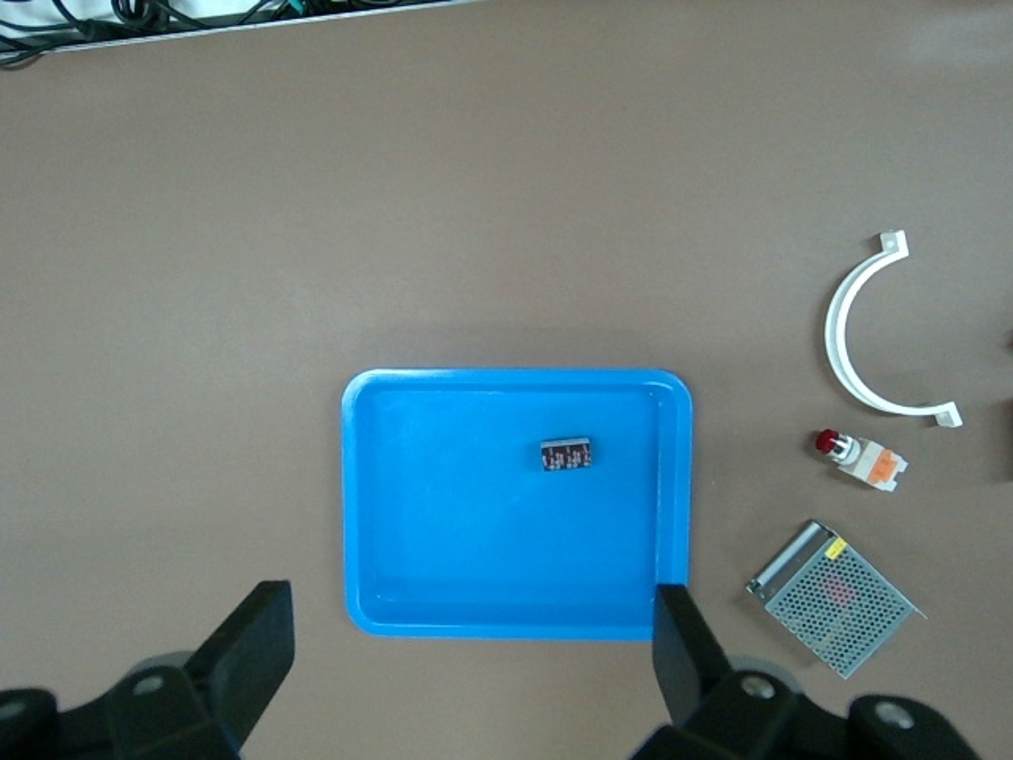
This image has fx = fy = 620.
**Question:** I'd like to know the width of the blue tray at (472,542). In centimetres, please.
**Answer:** 33.3

